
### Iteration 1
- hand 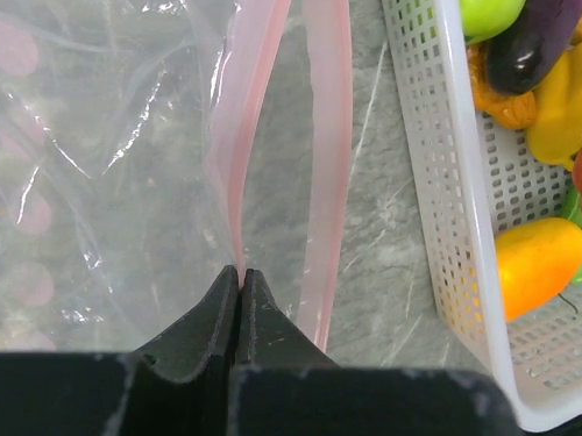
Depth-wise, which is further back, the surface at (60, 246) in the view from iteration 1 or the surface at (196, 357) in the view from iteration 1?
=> the surface at (60, 246) in the view from iteration 1

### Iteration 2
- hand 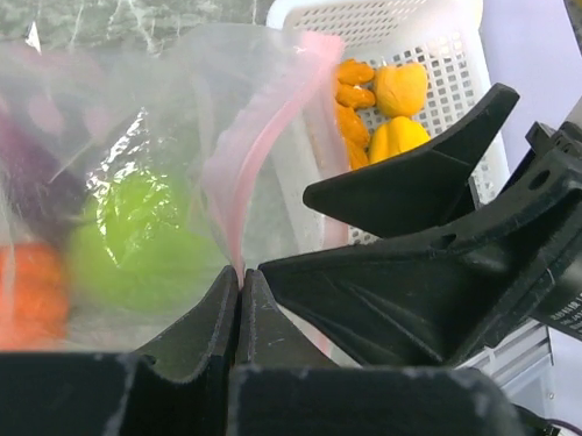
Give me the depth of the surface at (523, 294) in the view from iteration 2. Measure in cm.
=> 14.5 centimeters
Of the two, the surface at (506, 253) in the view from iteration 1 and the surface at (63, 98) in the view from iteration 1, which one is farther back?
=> the surface at (506, 253) in the view from iteration 1
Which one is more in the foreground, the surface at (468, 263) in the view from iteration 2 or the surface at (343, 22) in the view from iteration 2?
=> the surface at (468, 263) in the view from iteration 2
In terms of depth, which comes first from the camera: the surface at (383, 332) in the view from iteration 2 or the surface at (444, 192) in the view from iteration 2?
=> the surface at (383, 332) in the view from iteration 2
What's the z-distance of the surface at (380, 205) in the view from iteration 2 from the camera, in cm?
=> 26.1 centimeters
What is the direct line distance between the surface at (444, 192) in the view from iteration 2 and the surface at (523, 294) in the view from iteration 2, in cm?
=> 11.1 centimeters
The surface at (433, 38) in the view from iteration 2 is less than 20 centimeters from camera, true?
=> nope
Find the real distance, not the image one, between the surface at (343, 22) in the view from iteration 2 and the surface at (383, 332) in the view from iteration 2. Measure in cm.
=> 34.5 centimeters
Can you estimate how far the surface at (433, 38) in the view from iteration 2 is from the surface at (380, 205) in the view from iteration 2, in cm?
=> 33.4 centimeters
